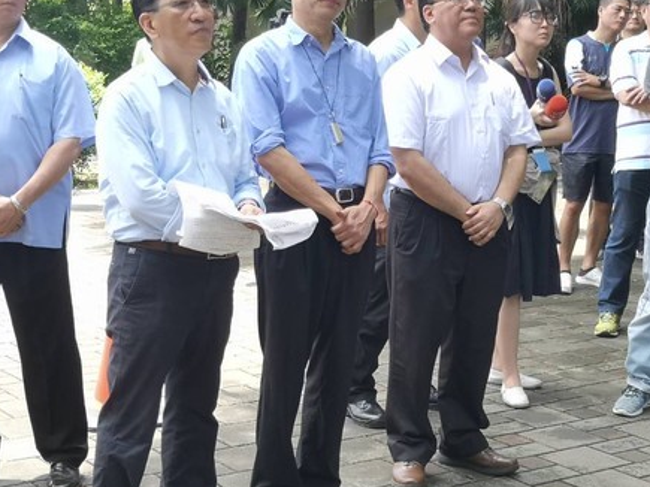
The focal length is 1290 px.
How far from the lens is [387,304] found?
631 centimetres

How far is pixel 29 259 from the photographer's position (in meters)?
5.23

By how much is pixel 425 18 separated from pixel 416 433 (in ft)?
5.75

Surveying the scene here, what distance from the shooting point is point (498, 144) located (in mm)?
5360

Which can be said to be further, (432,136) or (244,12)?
(244,12)

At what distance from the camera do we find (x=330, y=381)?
195 inches

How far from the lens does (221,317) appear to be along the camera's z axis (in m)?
4.49

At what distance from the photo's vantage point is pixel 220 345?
4.51 meters

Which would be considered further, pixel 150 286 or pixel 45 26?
pixel 45 26

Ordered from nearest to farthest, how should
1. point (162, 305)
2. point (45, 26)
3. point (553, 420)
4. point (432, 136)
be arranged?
point (162, 305), point (432, 136), point (553, 420), point (45, 26)

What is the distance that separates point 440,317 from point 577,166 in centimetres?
446

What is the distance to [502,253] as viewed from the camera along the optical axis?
17.6 ft

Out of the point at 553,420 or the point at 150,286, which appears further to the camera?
the point at 553,420

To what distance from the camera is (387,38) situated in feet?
21.4

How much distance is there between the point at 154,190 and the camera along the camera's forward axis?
415 cm

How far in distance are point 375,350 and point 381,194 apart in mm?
1532

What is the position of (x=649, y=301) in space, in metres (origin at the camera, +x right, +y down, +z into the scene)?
(1.61, 0.29, 6.36)

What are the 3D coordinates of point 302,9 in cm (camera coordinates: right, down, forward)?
(-9, -90, 493)

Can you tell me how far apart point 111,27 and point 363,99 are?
18.5m

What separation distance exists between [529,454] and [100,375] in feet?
6.35

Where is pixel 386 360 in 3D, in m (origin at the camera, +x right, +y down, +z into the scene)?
(0.36, 0.69, 7.53)

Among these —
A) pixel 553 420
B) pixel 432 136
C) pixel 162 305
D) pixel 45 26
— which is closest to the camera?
pixel 162 305

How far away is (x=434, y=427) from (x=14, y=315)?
2.06m
